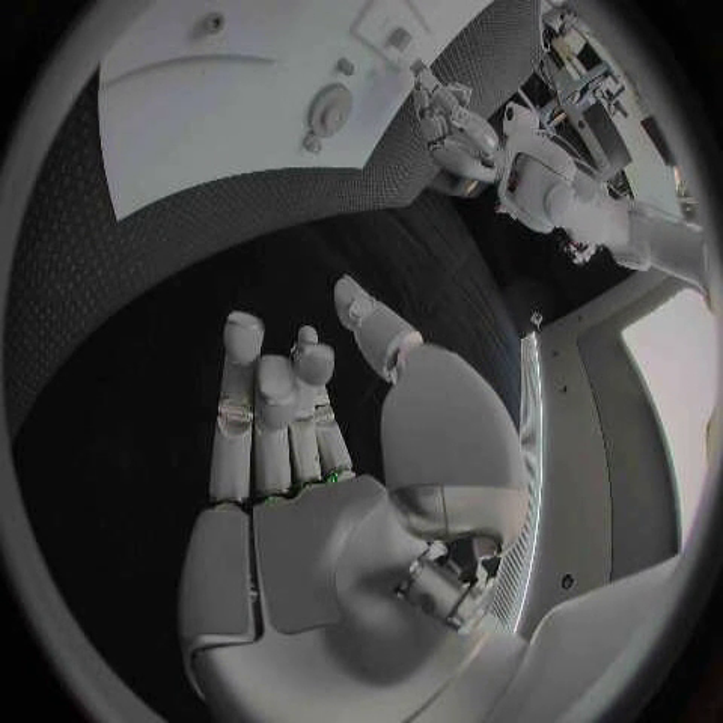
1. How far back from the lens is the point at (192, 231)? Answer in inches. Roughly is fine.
~8 inches.
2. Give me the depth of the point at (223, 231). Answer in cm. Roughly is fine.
~24 centimeters.
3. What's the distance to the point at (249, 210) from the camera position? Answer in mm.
~247 millimeters.
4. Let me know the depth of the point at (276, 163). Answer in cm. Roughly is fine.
~21 centimeters.
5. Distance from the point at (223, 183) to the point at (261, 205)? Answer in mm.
~83 millimeters.
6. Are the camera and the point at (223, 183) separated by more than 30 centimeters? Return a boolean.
False
